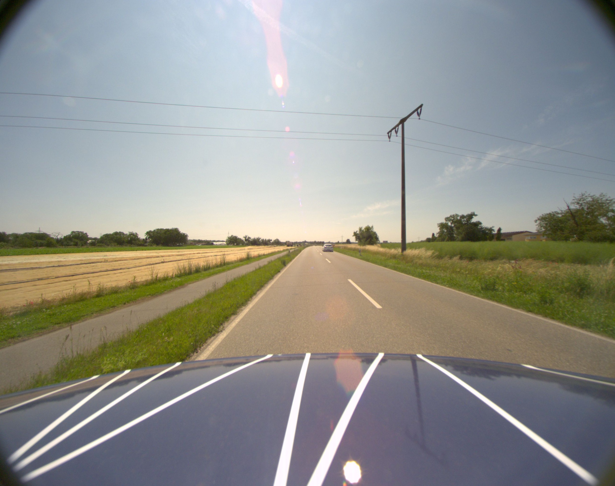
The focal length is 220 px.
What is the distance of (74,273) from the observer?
58.1 ft

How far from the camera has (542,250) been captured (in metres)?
18.5

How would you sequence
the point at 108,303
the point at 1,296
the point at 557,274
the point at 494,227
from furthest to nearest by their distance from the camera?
the point at 494,227, the point at 1,296, the point at 557,274, the point at 108,303

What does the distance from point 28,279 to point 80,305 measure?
45.4ft

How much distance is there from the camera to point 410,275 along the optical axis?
35.1ft

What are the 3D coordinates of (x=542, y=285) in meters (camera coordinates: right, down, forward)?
(7.12, 1.24, 6.59)

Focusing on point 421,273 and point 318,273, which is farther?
point 318,273

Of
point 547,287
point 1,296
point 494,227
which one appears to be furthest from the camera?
point 494,227

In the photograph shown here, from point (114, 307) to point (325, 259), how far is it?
15.9 metres

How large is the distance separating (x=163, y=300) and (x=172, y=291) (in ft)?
5.08

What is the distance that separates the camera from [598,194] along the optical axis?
34.3 m

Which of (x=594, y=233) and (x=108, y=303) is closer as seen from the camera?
(x=108, y=303)

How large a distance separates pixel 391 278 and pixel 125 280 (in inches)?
625

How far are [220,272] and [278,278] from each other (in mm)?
7476

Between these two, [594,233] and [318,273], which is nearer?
[318,273]

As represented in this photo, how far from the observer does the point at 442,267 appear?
11.4 meters

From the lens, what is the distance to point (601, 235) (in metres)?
30.1

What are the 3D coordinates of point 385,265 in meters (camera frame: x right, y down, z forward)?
(5.23, 1.40, 14.69)

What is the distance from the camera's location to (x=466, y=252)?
54.7 feet

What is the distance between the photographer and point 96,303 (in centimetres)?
762

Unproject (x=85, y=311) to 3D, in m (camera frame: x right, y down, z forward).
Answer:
(-6.93, 2.05, 6.70)

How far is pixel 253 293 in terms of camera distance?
22.7ft

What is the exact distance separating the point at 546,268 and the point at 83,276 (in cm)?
2784
